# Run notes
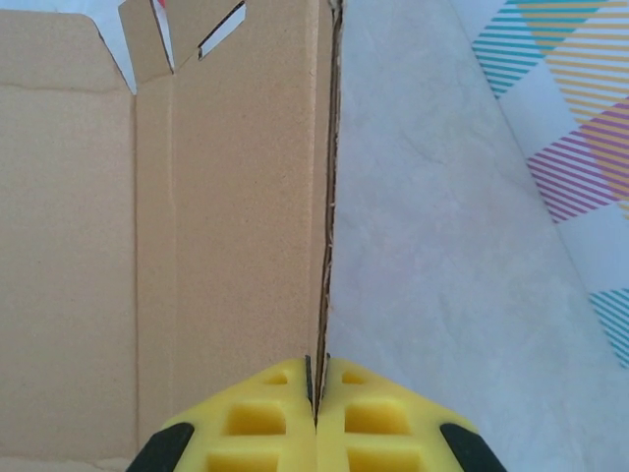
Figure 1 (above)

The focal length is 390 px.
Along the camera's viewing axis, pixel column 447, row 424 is 61 mm out.
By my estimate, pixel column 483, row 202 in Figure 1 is 451 mm from the camera.
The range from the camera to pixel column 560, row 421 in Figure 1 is 398 mm.
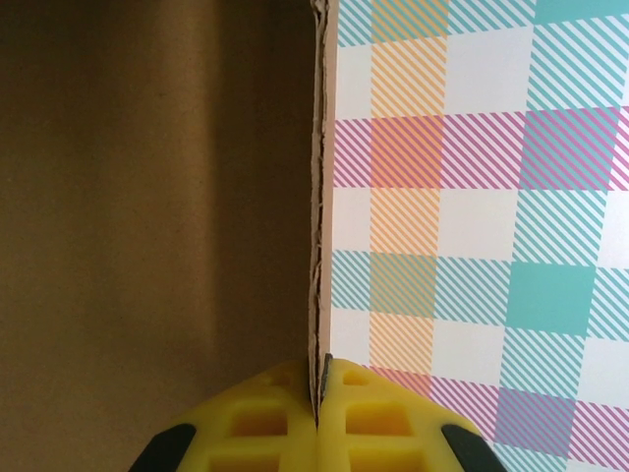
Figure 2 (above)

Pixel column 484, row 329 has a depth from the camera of 500 mm.
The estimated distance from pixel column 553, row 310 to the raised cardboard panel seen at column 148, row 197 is 500 mm.
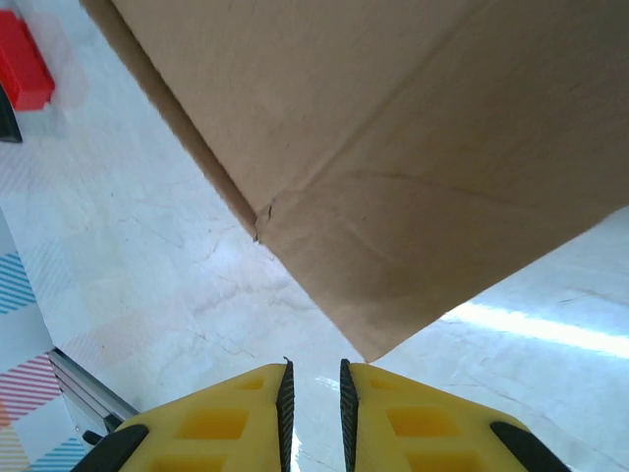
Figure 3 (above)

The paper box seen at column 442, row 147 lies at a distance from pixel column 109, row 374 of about 482 mm.
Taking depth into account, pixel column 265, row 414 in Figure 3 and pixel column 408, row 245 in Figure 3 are 50 mm apart.
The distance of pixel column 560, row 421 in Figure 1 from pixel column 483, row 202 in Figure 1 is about 246 mm.
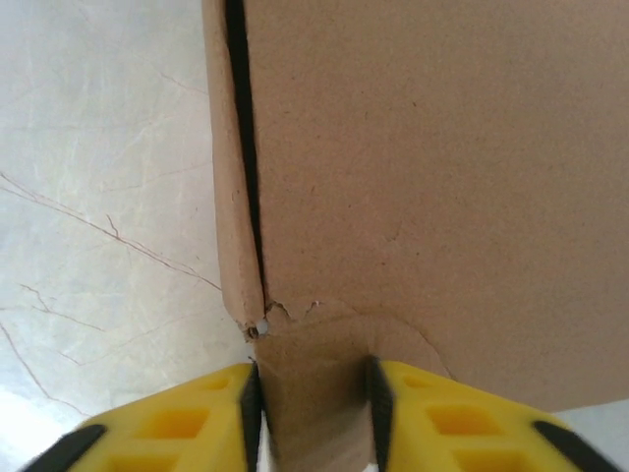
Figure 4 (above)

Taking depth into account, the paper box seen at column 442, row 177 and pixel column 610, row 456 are 149 mm apart.
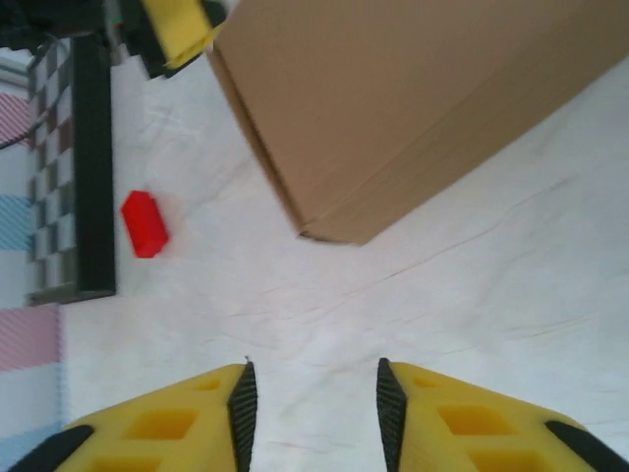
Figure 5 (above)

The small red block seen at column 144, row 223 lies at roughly 373 mm from the camera.
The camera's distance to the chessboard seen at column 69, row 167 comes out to 450 mm.
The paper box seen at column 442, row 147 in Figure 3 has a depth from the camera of 82 mm.
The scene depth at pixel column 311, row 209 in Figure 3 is 101 mm.
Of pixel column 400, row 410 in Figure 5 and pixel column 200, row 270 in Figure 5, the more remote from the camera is pixel column 200, row 270 in Figure 5.
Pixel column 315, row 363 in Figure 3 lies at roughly 203 mm from the camera.
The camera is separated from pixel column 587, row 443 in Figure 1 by 397 mm.
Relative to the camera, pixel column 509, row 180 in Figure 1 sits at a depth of 467 mm.
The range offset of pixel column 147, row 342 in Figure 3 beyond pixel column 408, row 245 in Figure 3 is 248 mm.
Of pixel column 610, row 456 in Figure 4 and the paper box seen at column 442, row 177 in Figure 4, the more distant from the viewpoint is pixel column 610, row 456 in Figure 4.
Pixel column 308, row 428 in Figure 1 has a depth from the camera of 62 mm.
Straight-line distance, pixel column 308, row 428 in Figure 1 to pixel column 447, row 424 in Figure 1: 22 mm.
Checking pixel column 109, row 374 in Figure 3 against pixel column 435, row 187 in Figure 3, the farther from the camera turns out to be pixel column 109, row 374 in Figure 3.
